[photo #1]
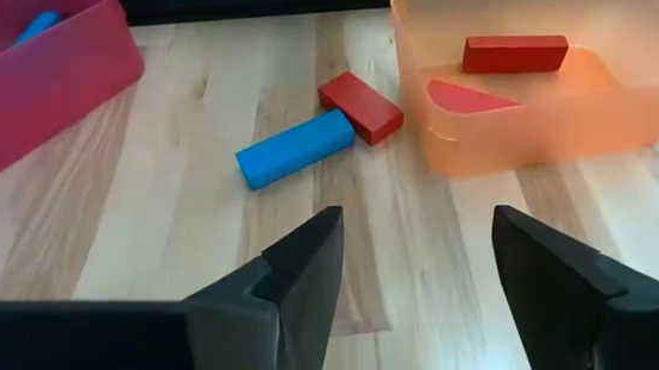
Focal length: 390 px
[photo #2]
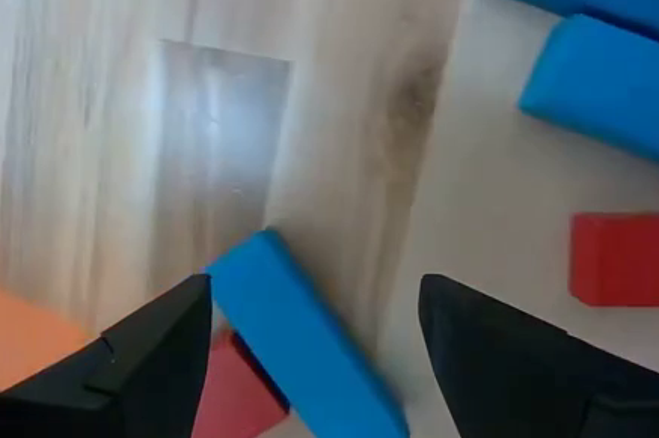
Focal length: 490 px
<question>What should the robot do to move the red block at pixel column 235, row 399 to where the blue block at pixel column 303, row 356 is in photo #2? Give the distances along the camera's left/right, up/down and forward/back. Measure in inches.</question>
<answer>Right: 0.8 in, up: 0.6 in and back: 0.2 in.</answer>
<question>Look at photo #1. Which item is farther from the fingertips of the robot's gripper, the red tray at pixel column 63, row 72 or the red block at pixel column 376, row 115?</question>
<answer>The red tray.</answer>
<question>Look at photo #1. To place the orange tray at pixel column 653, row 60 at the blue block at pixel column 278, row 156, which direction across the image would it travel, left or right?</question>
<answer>Left.</answer>
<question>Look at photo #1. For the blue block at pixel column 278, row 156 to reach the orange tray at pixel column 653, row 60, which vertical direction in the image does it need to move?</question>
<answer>Up.</answer>
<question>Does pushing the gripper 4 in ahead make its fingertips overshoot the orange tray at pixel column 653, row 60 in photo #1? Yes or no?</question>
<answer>No.</answer>
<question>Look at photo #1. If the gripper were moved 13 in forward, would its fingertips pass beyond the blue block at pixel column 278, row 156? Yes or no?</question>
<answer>Yes.</answer>
